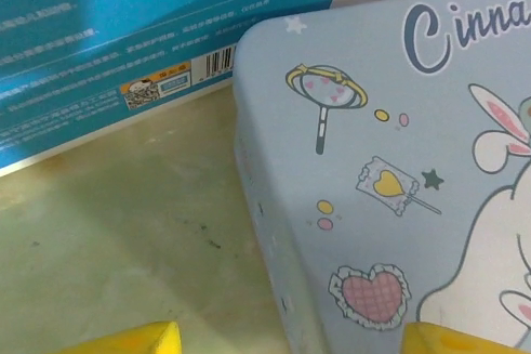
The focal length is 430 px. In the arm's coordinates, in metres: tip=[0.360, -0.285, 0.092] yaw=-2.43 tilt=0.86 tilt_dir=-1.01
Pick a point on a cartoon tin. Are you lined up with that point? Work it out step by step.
Cartoon tin: at (426, 196)
Going straight down, the gripper lands at: (256, 323)
Offset right in the picture ≈ 0.035 m
Offset up in the picture ≈ 0.030 m
Picture right, in the arm's axes = (cos(yaw), sin(yaw)) = (cos(-2.43), sin(-2.43)) = (-0.757, -0.653)
Picture up, in the arm's axes = (-sin(yaw), cos(yaw)) = (0.653, -0.757)
Move = offset right × picture right + offset up × picture up = 0.035 × (-0.757, -0.653) + 0.030 × (0.653, -0.757) = (-0.007, -0.046) m
Target = tip + move = (0.360, -0.285) + (-0.007, -0.046) = (0.353, -0.331) m
Length of the move = √((-0.007)² + (-0.046)²) = 0.047 m
Lined up (within 0.02 m)? 0.047 ≥ 0.02, so no
